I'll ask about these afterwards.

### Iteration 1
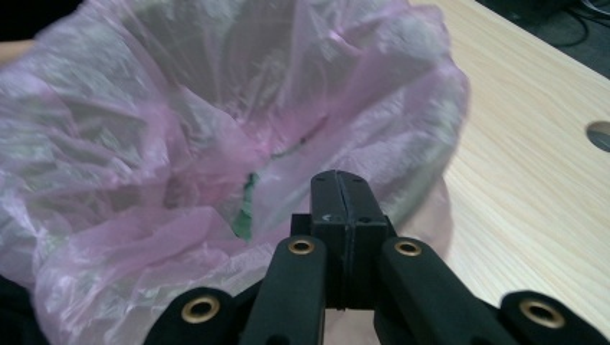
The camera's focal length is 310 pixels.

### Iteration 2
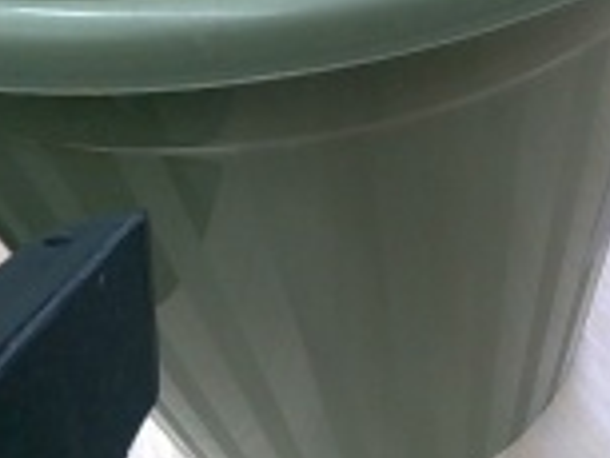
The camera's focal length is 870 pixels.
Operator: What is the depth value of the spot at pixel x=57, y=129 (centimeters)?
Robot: 14.1 centimetres
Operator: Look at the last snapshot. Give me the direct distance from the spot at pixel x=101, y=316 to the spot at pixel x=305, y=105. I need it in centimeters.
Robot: 5.7 centimetres
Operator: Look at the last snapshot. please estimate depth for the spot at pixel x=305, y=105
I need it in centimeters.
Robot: 13.3 centimetres
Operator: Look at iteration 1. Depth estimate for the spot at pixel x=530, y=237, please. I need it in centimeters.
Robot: 30.6 centimetres
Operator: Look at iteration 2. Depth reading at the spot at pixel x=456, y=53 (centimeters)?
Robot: 12.9 centimetres
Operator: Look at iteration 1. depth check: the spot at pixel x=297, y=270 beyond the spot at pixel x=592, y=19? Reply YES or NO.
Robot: NO
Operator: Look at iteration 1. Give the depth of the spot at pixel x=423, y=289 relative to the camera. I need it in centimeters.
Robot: 5.7 centimetres
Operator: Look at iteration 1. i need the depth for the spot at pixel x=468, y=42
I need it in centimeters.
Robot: 46.9 centimetres
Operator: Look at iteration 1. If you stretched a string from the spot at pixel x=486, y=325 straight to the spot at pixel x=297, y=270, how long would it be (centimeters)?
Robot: 3.3 centimetres
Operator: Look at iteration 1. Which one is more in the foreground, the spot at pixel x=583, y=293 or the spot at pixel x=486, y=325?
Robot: The spot at pixel x=486, y=325
